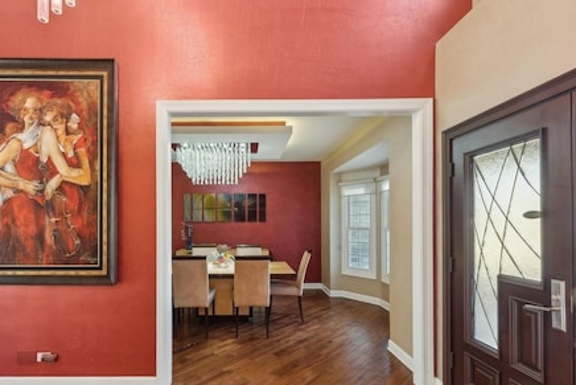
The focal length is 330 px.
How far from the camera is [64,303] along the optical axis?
2.30 metres

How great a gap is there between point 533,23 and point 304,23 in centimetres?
144

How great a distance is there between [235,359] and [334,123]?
3.12 m

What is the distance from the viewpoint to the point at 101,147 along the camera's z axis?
94.6 inches

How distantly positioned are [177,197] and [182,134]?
2.68m

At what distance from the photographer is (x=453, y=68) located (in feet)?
8.83

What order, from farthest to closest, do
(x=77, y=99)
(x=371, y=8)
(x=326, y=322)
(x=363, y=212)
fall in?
1. (x=363, y=212)
2. (x=326, y=322)
3. (x=371, y=8)
4. (x=77, y=99)

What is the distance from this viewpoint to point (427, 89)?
2886 mm

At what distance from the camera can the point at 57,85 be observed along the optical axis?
94.3 inches

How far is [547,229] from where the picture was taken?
1.90m

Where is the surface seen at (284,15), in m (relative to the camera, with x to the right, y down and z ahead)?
(-0.06, -1.39, 2.76)

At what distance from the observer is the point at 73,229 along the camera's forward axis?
2325mm

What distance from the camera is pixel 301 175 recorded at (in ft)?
23.3

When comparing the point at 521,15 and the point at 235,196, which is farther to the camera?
the point at 235,196

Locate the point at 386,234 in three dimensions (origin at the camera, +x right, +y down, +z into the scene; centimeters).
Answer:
(156, 73, 575)

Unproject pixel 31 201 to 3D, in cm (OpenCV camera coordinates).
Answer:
(-200, 7, 228)

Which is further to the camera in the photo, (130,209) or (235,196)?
(235,196)

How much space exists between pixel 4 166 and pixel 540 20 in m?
3.56

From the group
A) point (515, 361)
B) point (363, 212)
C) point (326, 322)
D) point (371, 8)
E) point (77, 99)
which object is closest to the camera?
point (515, 361)

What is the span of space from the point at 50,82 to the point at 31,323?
1904 mm

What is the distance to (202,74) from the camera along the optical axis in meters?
2.63

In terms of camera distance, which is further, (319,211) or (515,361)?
(319,211)

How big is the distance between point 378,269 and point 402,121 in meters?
3.01
